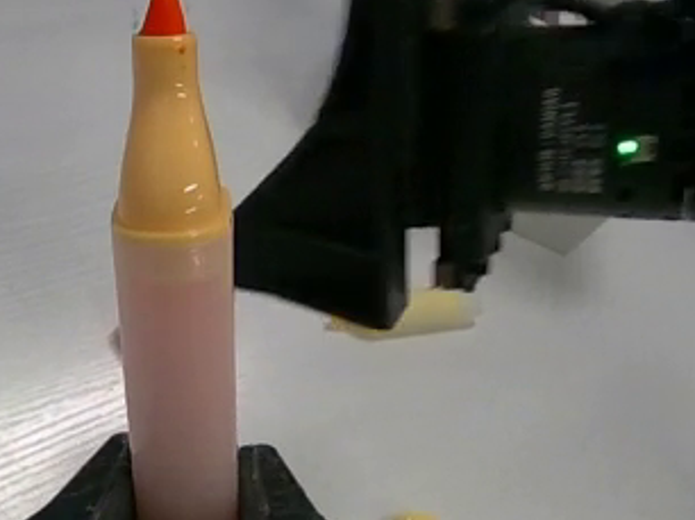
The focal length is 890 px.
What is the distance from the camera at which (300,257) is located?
28.6 centimetres

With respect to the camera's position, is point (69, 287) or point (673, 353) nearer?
point (69, 287)

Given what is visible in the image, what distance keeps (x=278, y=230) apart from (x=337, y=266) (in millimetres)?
22

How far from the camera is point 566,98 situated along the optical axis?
0.853 ft

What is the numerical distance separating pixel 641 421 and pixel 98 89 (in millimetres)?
388

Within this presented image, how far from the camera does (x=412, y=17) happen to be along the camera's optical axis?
0.241 meters

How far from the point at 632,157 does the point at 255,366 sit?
0.829 ft

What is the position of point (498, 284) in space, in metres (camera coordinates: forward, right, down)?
(0.581, 0.093, 0.017)

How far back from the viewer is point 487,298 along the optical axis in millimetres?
570

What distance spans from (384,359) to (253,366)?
0.083m

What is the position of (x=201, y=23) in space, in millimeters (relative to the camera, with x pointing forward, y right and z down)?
(594, -98, -154)

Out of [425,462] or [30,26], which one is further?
[30,26]

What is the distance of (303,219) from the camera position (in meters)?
0.280

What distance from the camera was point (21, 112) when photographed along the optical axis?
0.486 meters

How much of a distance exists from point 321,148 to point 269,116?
0.315 meters

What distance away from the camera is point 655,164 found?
0.848 feet

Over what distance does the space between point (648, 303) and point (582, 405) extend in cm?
12.0

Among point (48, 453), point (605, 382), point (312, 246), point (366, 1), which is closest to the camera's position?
point (366, 1)

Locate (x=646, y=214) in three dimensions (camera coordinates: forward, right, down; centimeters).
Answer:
(26.8, 8.3, -1.2)

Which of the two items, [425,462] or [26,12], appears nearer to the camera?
[425,462]

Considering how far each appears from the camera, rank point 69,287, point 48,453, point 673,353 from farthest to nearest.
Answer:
point 673,353 → point 69,287 → point 48,453

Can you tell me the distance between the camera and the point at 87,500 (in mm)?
106

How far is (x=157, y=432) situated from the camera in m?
0.109
